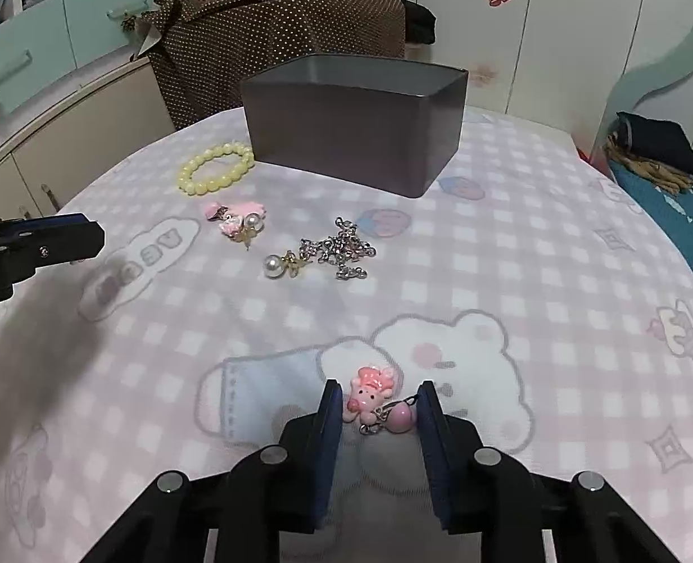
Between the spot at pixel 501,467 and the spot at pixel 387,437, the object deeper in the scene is the spot at pixel 387,437.
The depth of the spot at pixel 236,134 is 30.4 cm.
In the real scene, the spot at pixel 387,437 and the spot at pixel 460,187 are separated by 17.0 cm, point to point.
